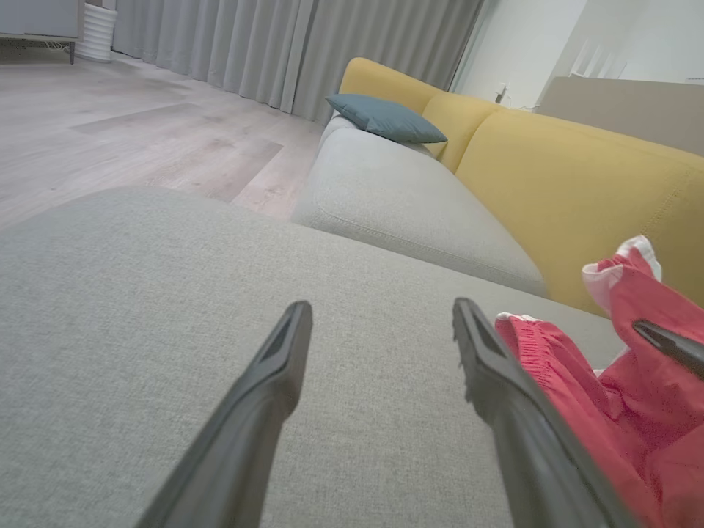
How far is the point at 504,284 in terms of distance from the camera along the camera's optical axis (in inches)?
28.74

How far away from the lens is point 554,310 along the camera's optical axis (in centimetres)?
49.9

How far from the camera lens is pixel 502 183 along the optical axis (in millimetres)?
1195

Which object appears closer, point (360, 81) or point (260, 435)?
point (260, 435)

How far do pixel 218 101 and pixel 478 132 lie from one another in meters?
2.217

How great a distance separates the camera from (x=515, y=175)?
3.683 ft

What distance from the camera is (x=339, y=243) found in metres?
0.484

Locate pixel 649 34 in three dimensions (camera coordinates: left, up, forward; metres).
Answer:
(-1.320, 1.031, 1.476)

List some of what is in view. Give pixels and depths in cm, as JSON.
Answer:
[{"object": "yellow backrest", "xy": [592, 182], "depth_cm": 77.7}, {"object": "garment", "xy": [661, 413], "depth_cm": 20.8}, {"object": "blue pillow", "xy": [386, 116], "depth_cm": 170.5}]

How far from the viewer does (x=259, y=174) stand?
5.727ft

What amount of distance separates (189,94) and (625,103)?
2850 mm

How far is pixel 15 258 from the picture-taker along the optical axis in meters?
0.284

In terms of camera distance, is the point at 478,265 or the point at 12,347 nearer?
the point at 12,347

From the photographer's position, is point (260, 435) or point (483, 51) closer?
point (260, 435)

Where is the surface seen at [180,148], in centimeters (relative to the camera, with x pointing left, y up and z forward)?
(78.2, 52.9, 171.5)

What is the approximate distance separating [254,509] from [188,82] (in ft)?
12.630

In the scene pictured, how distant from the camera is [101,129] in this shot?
159.8cm

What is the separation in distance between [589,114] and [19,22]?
2.848 meters
